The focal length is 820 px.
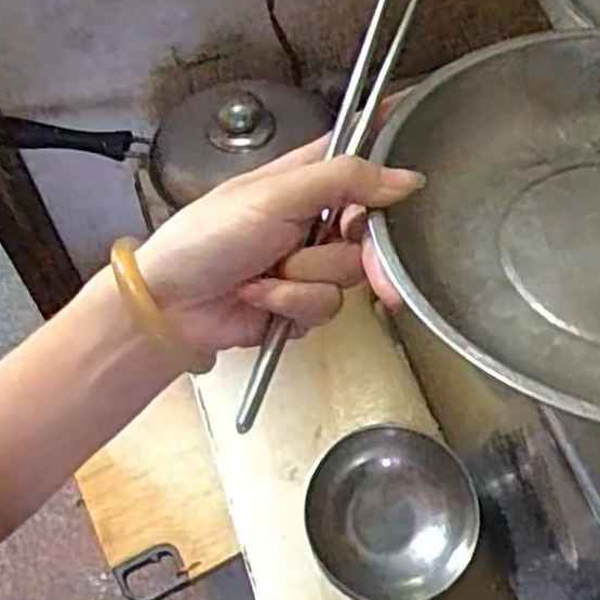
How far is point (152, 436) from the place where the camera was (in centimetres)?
72.3

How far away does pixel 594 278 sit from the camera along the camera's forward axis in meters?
0.327

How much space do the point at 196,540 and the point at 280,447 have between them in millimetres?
115

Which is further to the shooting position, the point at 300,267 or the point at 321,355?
the point at 321,355

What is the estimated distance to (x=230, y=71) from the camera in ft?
2.361

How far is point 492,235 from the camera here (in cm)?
34.4

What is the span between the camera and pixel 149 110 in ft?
2.358

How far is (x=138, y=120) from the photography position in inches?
28.18

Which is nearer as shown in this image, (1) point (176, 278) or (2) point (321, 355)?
(1) point (176, 278)

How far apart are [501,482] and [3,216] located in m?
0.532

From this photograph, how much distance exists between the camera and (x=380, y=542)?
0.567 m

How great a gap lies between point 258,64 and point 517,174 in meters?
0.405

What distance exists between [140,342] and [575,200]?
0.196 metres

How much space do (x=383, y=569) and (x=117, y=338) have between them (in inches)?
12.34

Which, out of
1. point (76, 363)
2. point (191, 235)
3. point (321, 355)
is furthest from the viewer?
point (321, 355)

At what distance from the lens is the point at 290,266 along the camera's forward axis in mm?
306

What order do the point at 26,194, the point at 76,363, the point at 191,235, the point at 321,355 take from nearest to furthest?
the point at 191,235
the point at 76,363
the point at 321,355
the point at 26,194

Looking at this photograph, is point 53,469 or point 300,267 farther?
point 53,469

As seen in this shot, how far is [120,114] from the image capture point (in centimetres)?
71.3

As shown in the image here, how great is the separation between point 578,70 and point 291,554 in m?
0.390

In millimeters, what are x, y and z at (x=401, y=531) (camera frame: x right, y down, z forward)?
(69, 156, 564)

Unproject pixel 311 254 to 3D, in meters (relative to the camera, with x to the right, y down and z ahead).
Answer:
(0.004, -0.017, 0.310)

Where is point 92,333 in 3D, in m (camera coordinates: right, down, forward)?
(-0.082, 0.013, 0.327)
